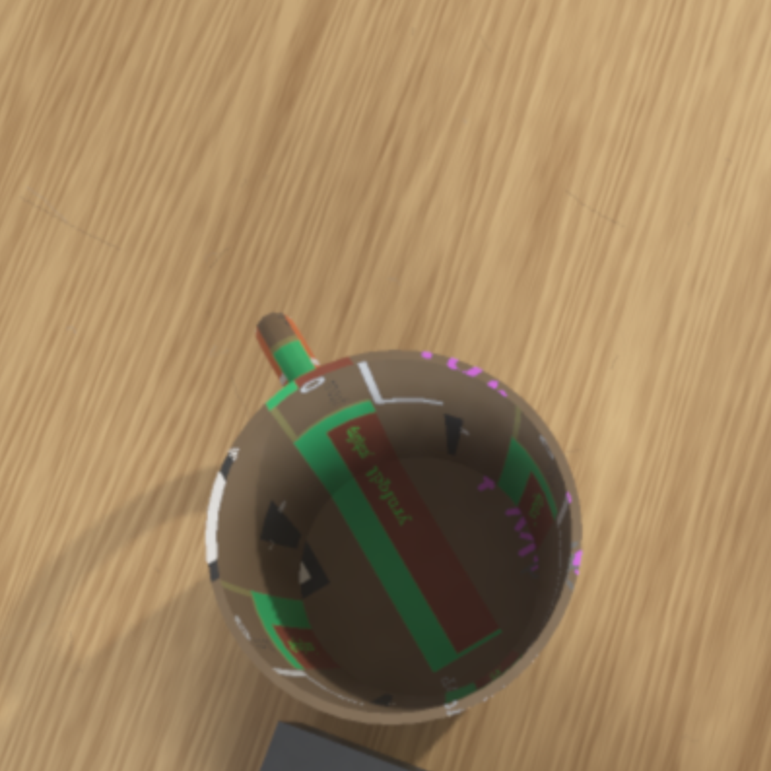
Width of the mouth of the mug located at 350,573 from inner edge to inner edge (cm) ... 7.6
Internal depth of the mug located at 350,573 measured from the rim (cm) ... 7.3
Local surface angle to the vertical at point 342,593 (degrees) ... 90
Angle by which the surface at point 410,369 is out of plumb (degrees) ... 2
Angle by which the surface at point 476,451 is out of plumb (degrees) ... 6
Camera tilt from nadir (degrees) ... 17
